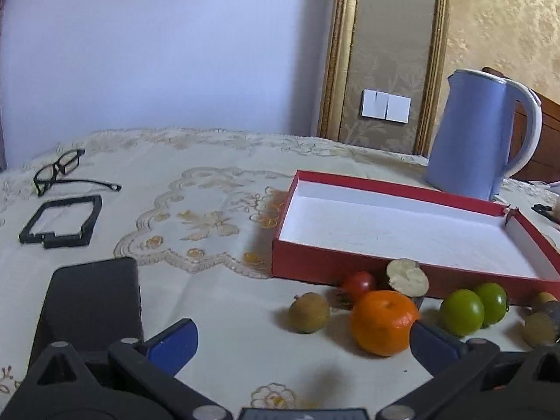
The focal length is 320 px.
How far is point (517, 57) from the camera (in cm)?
97.9
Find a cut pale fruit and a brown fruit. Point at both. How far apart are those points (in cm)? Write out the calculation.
Cut pale fruit: pixel (406, 278), depth ~ 22.4 cm
Brown fruit: pixel (309, 312), depth ~ 20.1 cm
Difference in the image plane ~ 7.3 cm
Depth difference = 22.4 - 20.1 = 2.3 cm
Straight-line distance = sqrt(difference in the image plane**2 + depth difference**2) = sqrt(7.3**2 + 2.3**2) = 7.7 cm
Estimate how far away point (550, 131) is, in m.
1.089
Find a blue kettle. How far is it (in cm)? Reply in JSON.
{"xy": [482, 134], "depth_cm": 46.3}
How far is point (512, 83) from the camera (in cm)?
41.1
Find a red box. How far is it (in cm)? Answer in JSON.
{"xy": [422, 234], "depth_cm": 35.8}
